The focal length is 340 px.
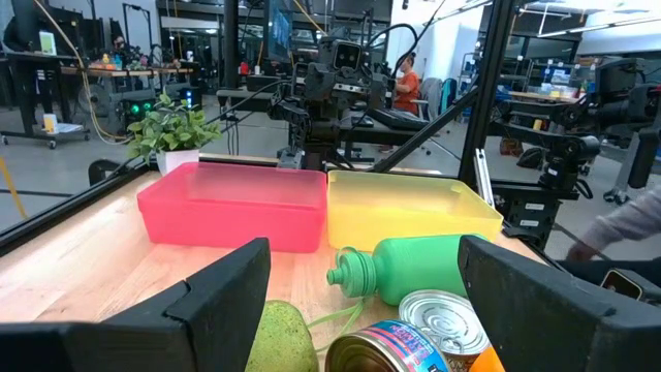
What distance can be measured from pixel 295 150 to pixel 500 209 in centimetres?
53.1

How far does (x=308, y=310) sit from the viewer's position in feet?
1.176

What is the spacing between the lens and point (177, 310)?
61mm

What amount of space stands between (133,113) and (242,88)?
4.244 meters

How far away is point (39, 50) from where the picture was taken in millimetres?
3707

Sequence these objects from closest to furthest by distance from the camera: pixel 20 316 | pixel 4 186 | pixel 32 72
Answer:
pixel 20 316 → pixel 4 186 → pixel 32 72

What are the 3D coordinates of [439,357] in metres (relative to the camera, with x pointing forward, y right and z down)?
(0.217, 0.069, 0.109)

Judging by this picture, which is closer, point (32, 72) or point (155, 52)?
point (32, 72)

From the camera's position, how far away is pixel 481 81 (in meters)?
0.708

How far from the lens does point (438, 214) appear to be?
0.460 m

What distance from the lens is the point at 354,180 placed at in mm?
613

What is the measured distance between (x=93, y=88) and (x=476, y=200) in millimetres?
5187

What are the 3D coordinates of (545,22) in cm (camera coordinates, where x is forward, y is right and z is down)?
(425.8, 273.4, -215.2)

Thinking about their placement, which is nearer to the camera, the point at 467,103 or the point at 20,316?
the point at 20,316

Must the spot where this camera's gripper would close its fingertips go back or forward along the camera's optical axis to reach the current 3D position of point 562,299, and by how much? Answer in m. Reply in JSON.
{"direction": "back", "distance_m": 0.046}

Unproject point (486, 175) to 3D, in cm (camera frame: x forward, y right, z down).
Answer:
(72.6, 33.5, -3.1)

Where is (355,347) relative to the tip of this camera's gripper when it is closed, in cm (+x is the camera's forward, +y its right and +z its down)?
(10.9, 0.5, 8.5)

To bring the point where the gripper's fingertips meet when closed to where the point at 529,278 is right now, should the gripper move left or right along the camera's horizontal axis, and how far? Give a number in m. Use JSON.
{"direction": "right", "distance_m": 0.033}

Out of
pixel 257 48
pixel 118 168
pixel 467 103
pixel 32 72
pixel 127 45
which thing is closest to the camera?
pixel 118 168

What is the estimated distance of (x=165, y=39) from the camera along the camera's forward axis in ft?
14.574

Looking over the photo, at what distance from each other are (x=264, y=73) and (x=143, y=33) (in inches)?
165.23

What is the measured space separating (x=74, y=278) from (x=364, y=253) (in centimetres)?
32.7

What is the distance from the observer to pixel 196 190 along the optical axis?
0.613 metres

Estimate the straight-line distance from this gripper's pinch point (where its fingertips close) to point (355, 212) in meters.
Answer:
0.344

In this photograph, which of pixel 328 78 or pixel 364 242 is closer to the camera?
pixel 364 242

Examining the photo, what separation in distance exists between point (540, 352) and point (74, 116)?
209.94 inches

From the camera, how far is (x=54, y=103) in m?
3.975
